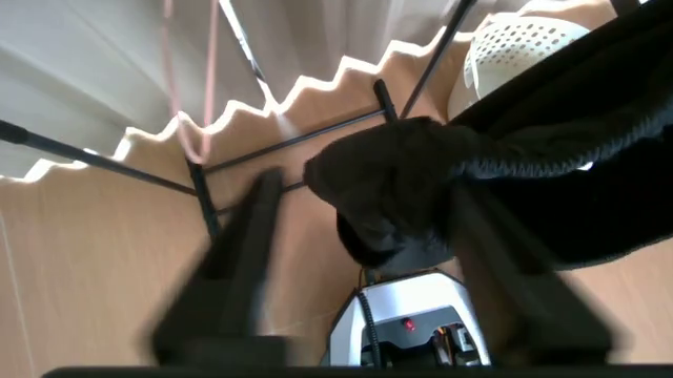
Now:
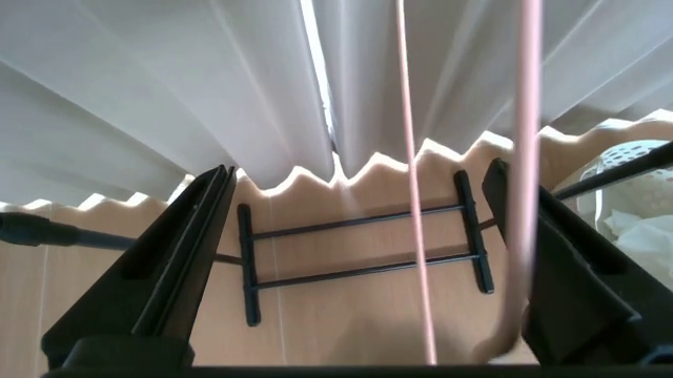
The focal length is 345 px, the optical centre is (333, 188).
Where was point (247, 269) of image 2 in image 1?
[203, 201]
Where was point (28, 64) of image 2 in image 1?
out of view
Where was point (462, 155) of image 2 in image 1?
[377, 66]
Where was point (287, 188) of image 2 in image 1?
[227, 123]
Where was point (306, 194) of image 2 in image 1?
[245, 126]
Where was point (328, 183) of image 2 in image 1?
[262, 111]
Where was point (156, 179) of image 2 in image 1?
[101, 134]
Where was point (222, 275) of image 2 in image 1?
[182, 211]
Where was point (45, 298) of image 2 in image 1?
[17, 267]
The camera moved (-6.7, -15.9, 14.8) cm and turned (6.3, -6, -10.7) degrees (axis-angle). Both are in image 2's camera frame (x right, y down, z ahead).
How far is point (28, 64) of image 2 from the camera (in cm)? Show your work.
In image 1: out of view, so can't triangulate
Depth ≈ 49.4 cm
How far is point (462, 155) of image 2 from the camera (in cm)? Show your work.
In image 1: (377, 66)
Lens distortion: small
With the camera's turn undone = (377, 66) rotated by (-6.3, 6, 10.7) degrees = (431, 118)
Shift in y = 118 − 155 = -37 px
Pixels from centre = 118 − 188 = -70 px
Depth = (focal length × move down − pixels from centre × move ahead) / shift = (345 × (-15.9) − (-70) × 14.8) / (-37) = (-5485.5 − (-1036)) / (-37) = -4449.5 / (-37) = 120.3 cm
